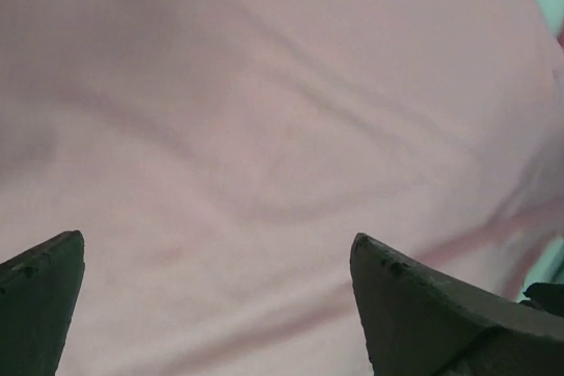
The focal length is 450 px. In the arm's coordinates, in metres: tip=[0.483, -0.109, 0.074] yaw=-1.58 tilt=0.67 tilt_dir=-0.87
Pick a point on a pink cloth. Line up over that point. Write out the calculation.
Pink cloth: pixel (227, 97)
Going straight down, the gripper lands at: (145, 177)
Offset right in the picture ≈ 0.040 m
Offset up in the picture ≈ 0.030 m
Picture right, in the arm's axes = (cos(yaw), sin(yaw)) = (cos(-1.58), sin(-1.58)) = (-0.009, -1.000)
Picture up, in the arm's axes = (-sin(yaw), cos(yaw)) = (1.000, -0.009)
Move = offset right · picture right + offset up · picture up = 0.040 · (-0.009, -1.000) + 0.030 · (1.000, -0.009) = (0.030, -0.040) m
New position = tip + move = (0.483, -0.109) + (0.030, -0.040) = (0.513, -0.149) m
Length of the move = √(0.030² + (-0.040)²) = 0.050 m
Lined up before the move (within 0.02 m)? 0.050 ≥ 0.02, so no
